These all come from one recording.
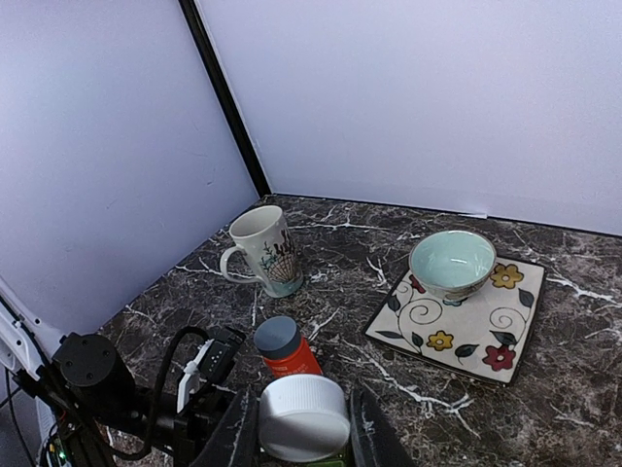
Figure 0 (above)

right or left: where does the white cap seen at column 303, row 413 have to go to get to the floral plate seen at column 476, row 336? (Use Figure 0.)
right
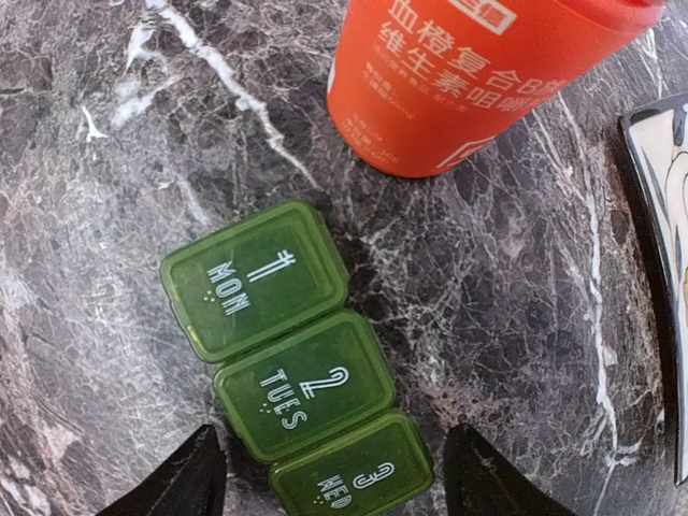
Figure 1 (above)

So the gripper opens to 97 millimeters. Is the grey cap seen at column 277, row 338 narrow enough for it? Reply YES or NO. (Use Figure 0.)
YES
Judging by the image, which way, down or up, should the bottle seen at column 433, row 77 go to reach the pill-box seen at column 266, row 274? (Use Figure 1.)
down
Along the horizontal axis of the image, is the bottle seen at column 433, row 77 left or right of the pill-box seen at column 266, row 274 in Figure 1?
right
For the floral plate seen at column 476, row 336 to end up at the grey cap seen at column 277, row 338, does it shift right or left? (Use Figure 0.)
left
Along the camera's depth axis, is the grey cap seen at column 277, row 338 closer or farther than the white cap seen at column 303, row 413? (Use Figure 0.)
farther
